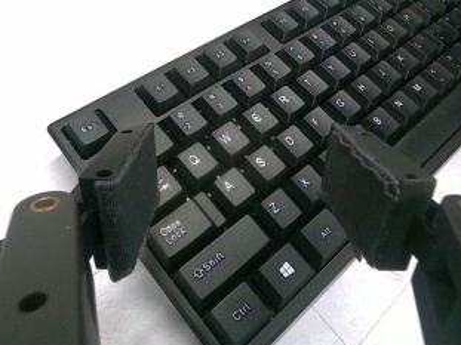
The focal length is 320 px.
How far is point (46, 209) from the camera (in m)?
0.07
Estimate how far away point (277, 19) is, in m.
0.18
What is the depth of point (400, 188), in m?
0.07
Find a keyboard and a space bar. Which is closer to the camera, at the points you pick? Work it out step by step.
Keyboard: at (400, 68), depth ~ 18.1 cm
Space bar: at (418, 144), depth ~ 16.0 cm
Comparison: 16.0 < 18.1
Closer: space bar
